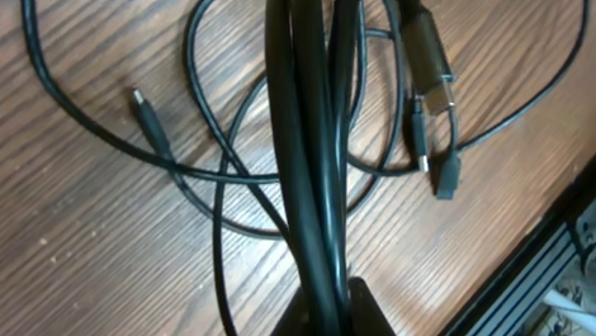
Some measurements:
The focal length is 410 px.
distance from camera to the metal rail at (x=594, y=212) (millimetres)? Looks like 342mm.
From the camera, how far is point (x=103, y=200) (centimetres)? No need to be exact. It's about 20cm away.
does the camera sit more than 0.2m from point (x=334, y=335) No.
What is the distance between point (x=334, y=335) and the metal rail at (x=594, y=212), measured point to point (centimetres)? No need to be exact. My estimate is 38cm.
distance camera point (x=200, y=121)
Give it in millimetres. 208mm from the camera.
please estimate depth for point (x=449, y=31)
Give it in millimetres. 246mm, roughly.
